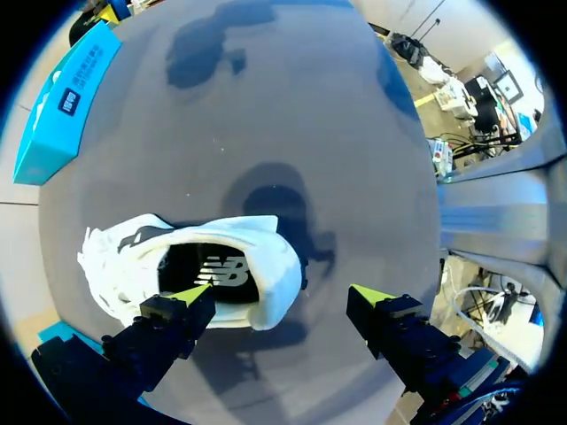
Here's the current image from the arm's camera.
Relative to the camera, is the shoe located at (270,275) nearer than the point at (338,277)?
Answer: yes
distance camera the point at (295,243)
Roughly is fine.
Answer: ~21 centimetres
Which lies at a shorter distance from the camera: the point at (270,213) or the insole located at (217,270)?
Answer: the insole located at (217,270)
camera to the point at (403,165) distance pls
Roughly is fine.
Answer: ~22 centimetres
For this image, determine the depth of the point at (276,57). Roughly is fine.
Answer: ~21 centimetres
Can you tell how far the point at (422,231) is from the camera? Roughly is fine.
Answer: ~22 centimetres
